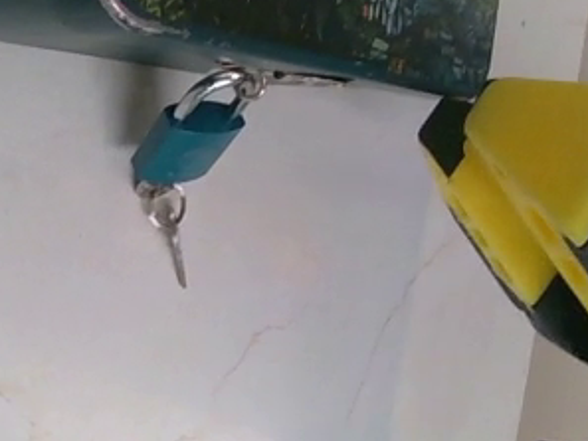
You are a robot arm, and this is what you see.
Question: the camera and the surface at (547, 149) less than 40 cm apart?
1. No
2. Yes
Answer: 2

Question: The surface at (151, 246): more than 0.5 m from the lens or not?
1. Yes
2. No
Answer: 2

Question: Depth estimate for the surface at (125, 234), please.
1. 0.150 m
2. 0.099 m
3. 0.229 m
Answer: 3

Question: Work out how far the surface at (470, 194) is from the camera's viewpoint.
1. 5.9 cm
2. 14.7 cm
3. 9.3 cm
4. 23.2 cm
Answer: 4

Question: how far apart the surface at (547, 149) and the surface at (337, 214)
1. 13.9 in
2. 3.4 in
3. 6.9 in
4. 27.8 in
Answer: 3

